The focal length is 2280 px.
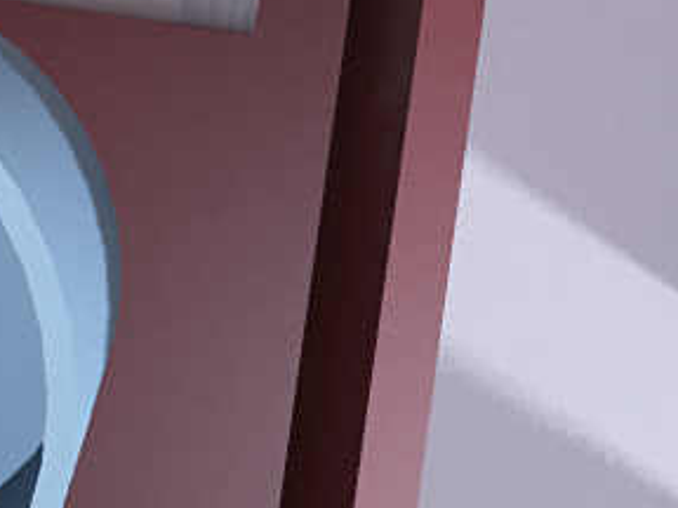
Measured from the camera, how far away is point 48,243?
230 mm

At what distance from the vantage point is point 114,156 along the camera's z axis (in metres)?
0.444

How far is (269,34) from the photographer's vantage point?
44.7 centimetres

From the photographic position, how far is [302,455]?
394 mm

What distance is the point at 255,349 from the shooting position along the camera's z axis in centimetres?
44.5
